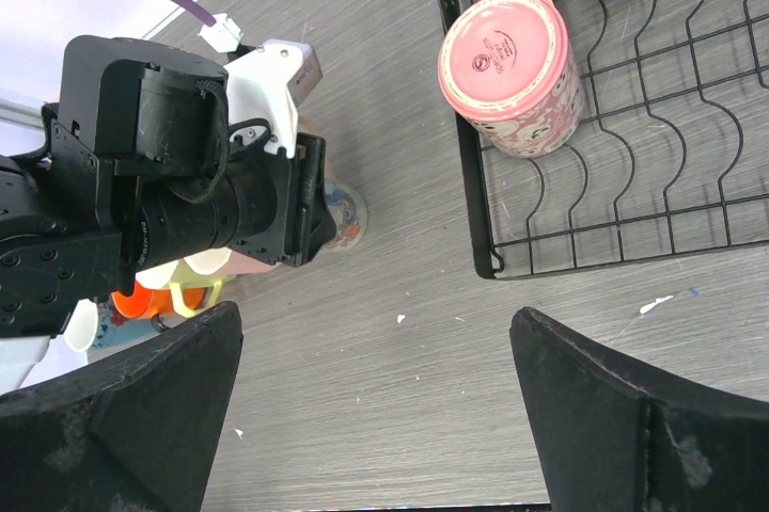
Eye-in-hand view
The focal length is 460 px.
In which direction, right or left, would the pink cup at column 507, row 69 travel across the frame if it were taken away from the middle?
Right
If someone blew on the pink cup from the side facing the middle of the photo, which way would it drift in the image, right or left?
Right
